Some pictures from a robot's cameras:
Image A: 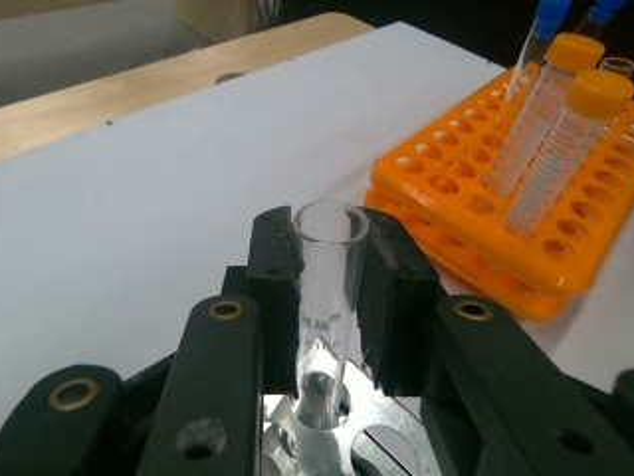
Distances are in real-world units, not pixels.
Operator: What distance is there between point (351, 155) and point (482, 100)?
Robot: Looks like 10.5 cm.
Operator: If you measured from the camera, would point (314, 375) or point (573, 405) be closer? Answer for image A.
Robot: Point (573, 405) is in front.
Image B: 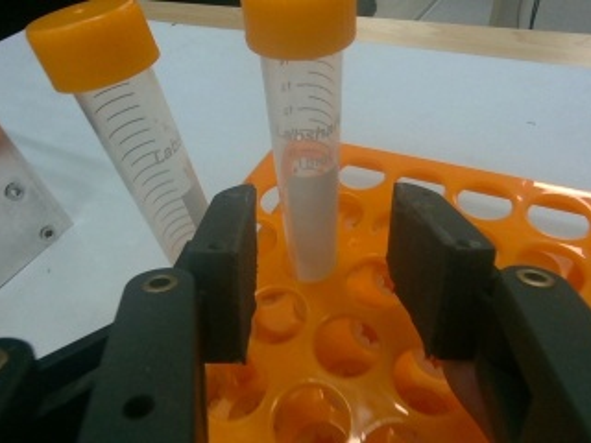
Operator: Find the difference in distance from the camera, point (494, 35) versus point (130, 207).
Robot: Something like 12.6 cm.
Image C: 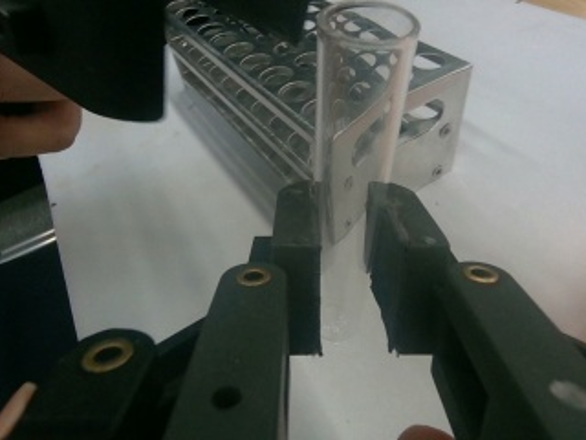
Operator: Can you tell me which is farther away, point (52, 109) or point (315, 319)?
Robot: Point (52, 109), it's more distant.
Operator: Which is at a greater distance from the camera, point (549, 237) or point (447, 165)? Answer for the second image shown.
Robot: point (447, 165)
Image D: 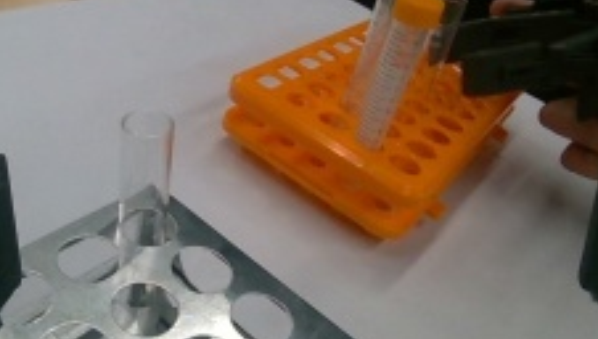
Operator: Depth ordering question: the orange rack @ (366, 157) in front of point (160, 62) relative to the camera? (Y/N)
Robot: Y
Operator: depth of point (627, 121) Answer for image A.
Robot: Around 33.7 cm.
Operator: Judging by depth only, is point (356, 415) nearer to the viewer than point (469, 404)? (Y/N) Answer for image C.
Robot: N
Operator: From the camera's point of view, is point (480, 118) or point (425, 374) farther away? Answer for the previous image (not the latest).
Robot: Point (480, 118) lies farther out.
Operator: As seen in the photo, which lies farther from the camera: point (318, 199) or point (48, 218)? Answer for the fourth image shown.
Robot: Point (318, 199) is farther.
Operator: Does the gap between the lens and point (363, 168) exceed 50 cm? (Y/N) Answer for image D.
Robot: N
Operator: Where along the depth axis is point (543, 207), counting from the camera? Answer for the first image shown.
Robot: I'd estimate 21.6 cm.
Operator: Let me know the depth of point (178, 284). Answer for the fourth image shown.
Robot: It's roughly 16.5 cm from the lens.
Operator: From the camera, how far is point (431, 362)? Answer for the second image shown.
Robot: Estimated at 10.2 cm.
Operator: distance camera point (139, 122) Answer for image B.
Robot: Its depth is about 8.3 cm.
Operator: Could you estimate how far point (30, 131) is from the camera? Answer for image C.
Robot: Roughly 16.6 cm from the viewpoint.
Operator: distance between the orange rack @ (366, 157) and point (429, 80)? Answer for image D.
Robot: Close to 12.8 cm.
